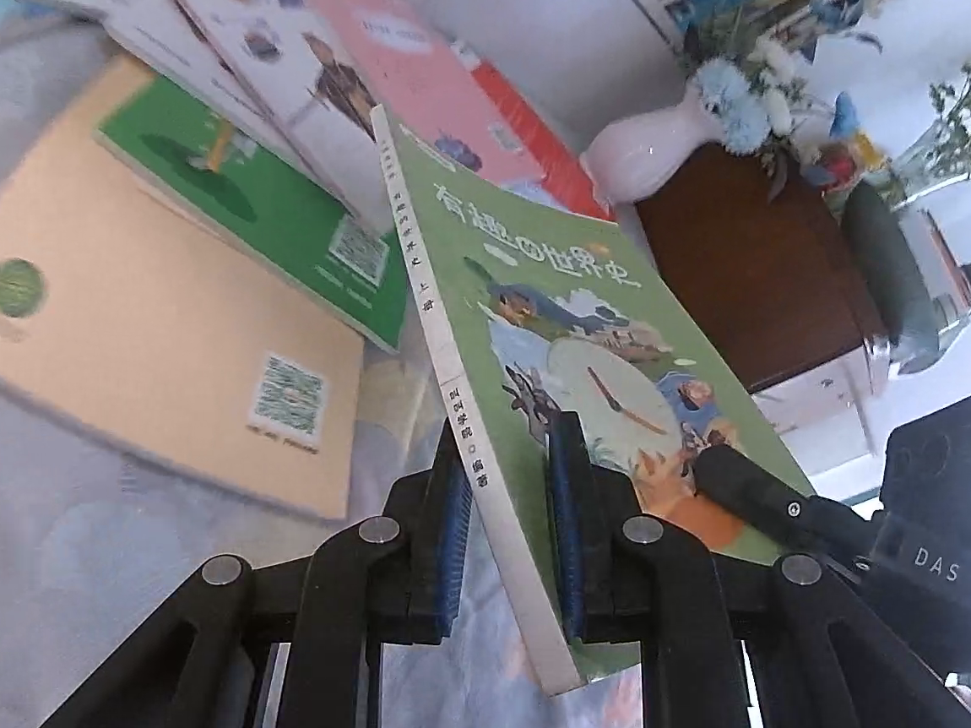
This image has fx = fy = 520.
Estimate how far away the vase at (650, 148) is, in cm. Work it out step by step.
Real size ≈ 8.2 cm
Endpoints: (632, 115), (667, 179)
Size in pixels = √((667 - 632)² + (179 - 115)²) = 73 px
Depth = focal length × real size / size in pixels = 520 × 8.2 / 73 = 58.4 cm
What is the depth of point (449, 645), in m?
0.19
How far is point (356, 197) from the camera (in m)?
0.24
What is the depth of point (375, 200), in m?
0.25
